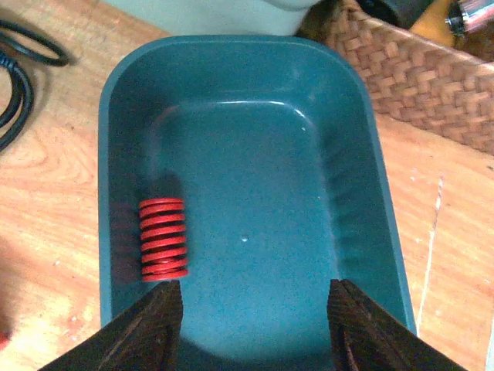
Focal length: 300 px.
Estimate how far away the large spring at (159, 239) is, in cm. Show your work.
Real size ≈ 2.9 cm
Edges: (140, 240), (185, 238)
Apparent size = √((185 - 140)² + (240 - 238)²) = 45 px
Depth = focal length · real size / apparent size = 300 · 2.9 / 45 = 19.3 cm
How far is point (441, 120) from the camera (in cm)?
24.0
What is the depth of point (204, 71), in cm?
20.6
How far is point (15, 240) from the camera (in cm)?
20.4
